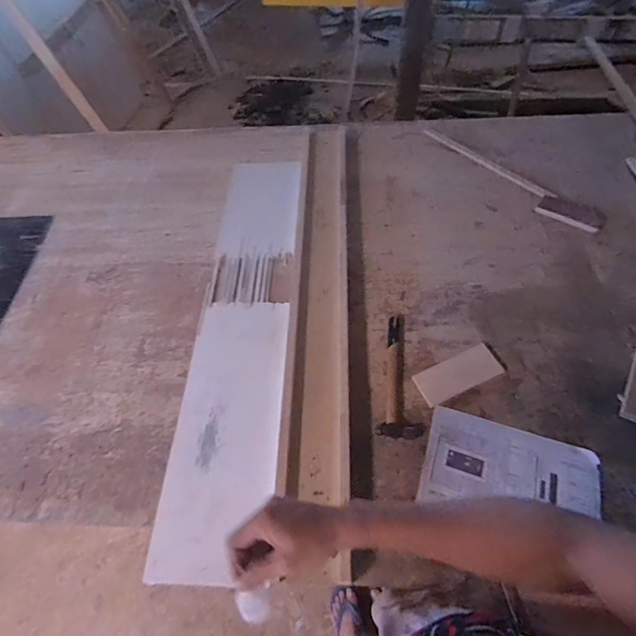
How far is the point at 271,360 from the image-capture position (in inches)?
33.72

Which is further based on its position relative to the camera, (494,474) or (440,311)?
(440,311)

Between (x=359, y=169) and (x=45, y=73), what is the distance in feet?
6.986

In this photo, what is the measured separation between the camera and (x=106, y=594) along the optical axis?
1.375 meters

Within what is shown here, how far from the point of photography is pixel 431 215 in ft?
3.482

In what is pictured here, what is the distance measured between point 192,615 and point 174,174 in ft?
4.732

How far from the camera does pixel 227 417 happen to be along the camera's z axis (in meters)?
0.800

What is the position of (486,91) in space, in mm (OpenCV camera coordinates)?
(995, -1335, 2269)

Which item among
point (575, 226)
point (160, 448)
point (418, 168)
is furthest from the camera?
point (418, 168)

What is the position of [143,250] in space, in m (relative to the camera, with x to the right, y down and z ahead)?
(-0.489, -0.190, 1.081)

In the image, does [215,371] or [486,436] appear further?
[215,371]

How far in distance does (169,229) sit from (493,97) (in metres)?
2.154

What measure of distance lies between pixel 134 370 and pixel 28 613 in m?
1.214

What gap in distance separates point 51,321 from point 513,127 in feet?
4.693

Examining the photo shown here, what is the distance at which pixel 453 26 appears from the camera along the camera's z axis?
6.670 feet

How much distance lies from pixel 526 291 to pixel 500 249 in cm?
14.9

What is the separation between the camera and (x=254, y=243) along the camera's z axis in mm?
1043

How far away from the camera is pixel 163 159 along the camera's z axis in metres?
1.279

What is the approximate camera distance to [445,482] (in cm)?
70.8

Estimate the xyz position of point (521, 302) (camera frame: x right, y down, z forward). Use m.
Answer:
(0.475, -0.036, 0.898)

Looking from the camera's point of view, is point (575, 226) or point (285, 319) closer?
point (285, 319)

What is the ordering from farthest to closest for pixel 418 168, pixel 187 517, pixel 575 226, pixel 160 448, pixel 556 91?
1. pixel 556 91
2. pixel 418 168
3. pixel 575 226
4. pixel 160 448
5. pixel 187 517

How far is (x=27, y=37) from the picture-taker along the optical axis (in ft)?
6.611
